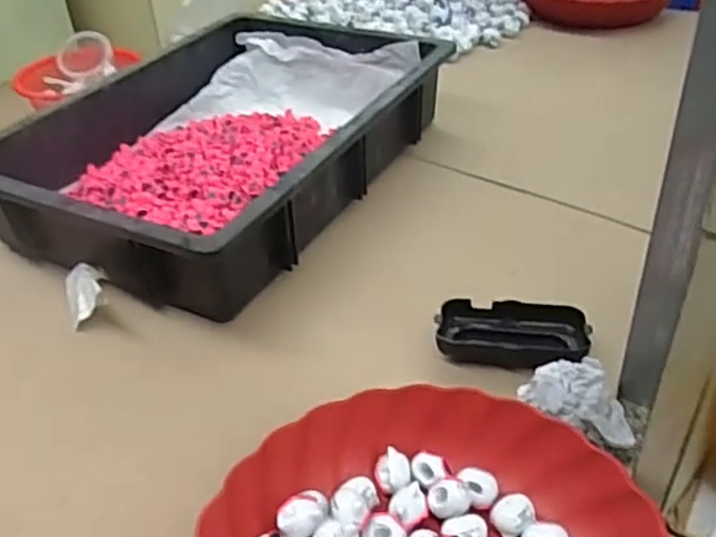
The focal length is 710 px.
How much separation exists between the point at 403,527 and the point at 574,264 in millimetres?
308

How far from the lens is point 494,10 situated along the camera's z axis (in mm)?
1099

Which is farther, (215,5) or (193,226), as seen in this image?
(215,5)

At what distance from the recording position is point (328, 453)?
443 mm

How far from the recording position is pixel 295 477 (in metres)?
0.430

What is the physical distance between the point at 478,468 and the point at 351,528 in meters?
0.089

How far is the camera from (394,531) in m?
0.398

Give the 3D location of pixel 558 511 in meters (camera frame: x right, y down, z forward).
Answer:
(0.119, 0.144, 0.415)

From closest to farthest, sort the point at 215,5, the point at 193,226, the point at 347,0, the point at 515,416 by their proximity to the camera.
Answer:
the point at 515,416 < the point at 193,226 < the point at 215,5 < the point at 347,0

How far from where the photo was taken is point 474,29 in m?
1.051

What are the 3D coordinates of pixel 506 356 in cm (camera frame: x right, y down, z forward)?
(10.8, 6.3, 51.0)

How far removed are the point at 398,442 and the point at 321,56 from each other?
1.843 ft

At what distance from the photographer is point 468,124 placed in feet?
2.698

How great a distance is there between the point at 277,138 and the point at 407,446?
437mm

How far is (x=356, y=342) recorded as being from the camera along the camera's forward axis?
569 millimetres

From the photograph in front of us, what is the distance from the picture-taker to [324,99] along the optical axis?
882 millimetres

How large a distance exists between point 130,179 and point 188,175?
60 mm

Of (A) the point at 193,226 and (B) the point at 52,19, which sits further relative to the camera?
(B) the point at 52,19

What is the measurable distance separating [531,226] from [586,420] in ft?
0.908

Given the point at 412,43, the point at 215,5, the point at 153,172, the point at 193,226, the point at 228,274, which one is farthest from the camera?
the point at 215,5

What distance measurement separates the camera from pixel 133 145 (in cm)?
79.5

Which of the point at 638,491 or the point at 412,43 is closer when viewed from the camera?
the point at 638,491

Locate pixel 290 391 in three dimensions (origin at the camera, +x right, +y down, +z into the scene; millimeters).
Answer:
(-54, 100, 574)
